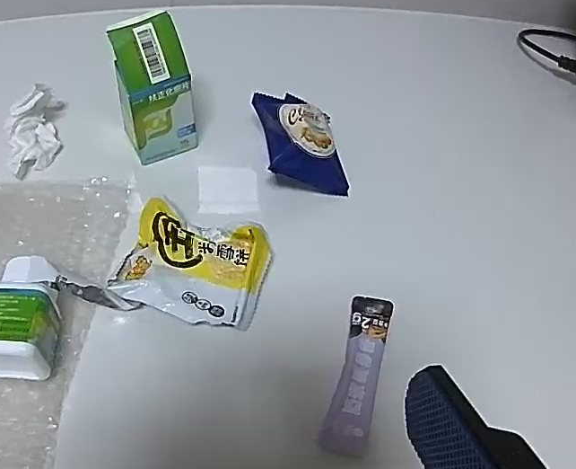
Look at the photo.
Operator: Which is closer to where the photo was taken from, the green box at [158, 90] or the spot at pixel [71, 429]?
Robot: the spot at pixel [71, 429]
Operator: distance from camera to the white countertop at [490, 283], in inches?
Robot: 14.9 in
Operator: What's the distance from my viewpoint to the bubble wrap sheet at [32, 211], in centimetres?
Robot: 38.2 cm
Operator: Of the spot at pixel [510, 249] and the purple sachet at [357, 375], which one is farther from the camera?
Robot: the spot at pixel [510, 249]
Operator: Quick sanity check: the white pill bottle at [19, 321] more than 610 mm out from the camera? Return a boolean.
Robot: false
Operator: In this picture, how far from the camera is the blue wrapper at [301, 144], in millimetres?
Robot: 392 mm
